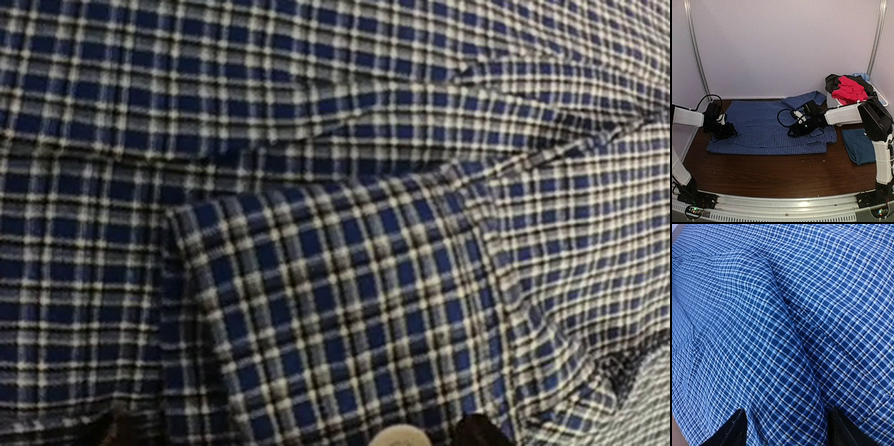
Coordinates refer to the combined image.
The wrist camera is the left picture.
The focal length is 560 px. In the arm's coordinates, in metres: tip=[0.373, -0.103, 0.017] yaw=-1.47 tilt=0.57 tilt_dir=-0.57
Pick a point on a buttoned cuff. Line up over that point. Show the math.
Buttoned cuff: at (323, 287)
Spot straight below the gripper: (294, 444)
Error right in the image ~ 0.006 m
Error up in the image ~ 0.030 m
Image right, in the arm's axes = (cos(yaw), sin(yaw)) = (cos(-1.47), sin(-1.47)) = (0.101, -0.995)
Image up, in the arm's axes = (-sin(yaw), cos(yaw)) = (0.995, 0.101)
Move = error right * image right + error up * image up = 0.006 * (0.101, -0.995) + 0.030 * (0.995, 0.101) = (0.030, -0.003) m
Goal = tip + move = (0.373, -0.103) + (0.030, -0.003) = (0.403, -0.106) m
Distance to move = sqrt(0.030**2 + (-0.003)**2) = 0.030 m
Lined up before the move (within 0.02 m)? 0.030 >= 0.02, so no
